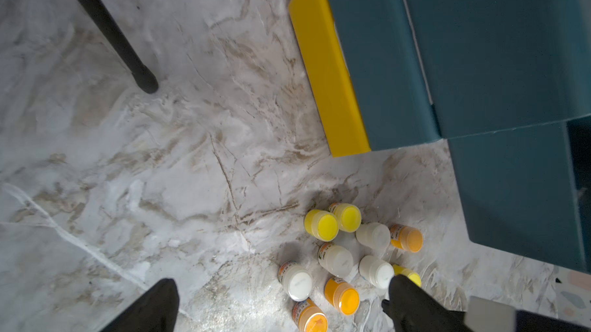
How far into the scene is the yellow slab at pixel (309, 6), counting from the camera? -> 10.0 inches.
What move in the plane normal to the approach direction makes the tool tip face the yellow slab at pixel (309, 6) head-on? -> 1.2 inches right, then 5.0 inches up.
